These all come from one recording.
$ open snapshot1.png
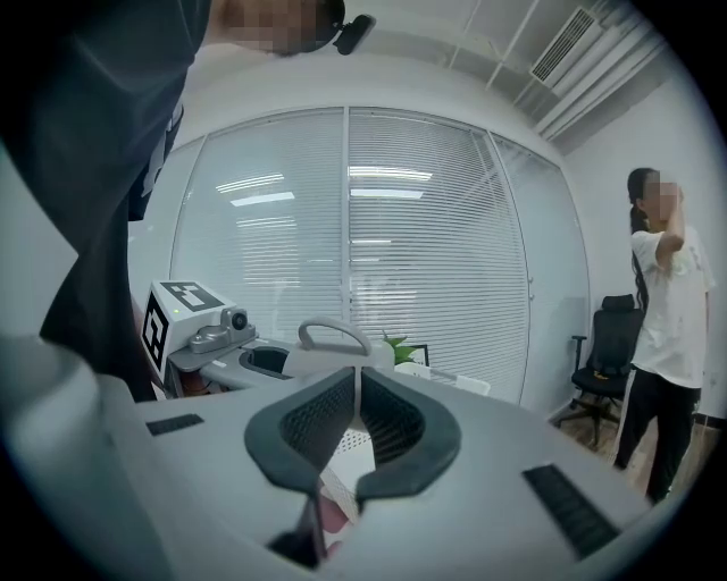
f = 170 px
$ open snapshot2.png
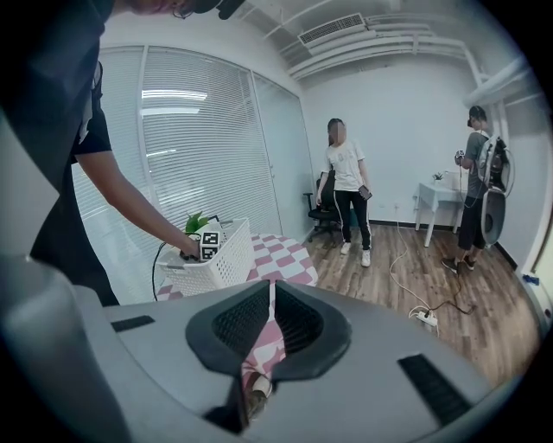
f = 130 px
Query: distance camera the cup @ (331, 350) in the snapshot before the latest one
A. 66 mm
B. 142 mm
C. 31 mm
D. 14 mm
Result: B. 142 mm
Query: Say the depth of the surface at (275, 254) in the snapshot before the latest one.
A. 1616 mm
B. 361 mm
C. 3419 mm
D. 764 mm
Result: D. 764 mm
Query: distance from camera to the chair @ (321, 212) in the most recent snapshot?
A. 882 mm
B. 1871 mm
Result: B. 1871 mm
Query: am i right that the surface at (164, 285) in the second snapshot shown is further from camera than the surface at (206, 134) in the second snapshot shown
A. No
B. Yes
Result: A. No
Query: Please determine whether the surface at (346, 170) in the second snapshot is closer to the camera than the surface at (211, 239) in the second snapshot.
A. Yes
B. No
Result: B. No
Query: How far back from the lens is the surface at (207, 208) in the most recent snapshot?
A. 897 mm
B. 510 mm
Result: A. 897 mm
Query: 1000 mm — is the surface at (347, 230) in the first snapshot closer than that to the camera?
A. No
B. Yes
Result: B. Yes
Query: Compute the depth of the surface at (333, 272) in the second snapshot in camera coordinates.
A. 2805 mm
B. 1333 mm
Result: B. 1333 mm
